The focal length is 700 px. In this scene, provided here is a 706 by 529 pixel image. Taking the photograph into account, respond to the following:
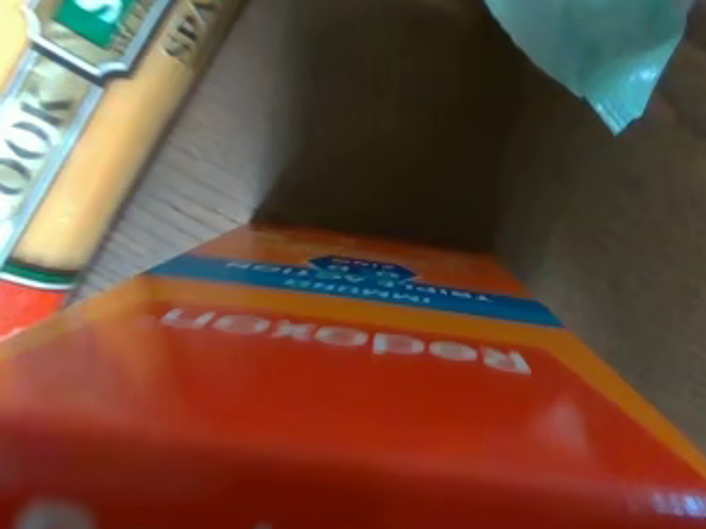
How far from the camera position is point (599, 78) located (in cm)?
14.8

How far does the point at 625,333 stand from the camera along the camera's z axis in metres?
0.195

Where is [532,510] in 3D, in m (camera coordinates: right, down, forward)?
(0.014, 0.019, 0.053)

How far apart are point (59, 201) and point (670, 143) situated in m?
0.160

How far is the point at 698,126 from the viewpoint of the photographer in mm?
185

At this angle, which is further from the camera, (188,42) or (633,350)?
(633,350)

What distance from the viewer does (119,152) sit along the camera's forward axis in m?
0.177

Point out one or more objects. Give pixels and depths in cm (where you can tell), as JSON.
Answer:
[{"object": "red-and-yellow spaghetti pack", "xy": [1, 65], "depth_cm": 16.2}, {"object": "box", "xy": [303, 387]}]

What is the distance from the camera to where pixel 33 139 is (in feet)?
0.544

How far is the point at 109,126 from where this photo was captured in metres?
0.171

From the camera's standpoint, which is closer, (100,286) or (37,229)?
(37,229)

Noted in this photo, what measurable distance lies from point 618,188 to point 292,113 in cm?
9.3

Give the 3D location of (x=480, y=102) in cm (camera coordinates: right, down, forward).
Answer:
(3.5, -4.4, 18.8)

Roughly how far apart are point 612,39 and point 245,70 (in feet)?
0.322

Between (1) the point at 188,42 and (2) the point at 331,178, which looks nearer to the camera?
(1) the point at 188,42

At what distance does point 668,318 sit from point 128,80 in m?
0.156

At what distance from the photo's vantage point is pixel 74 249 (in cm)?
18.4

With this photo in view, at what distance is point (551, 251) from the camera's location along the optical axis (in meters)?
0.193
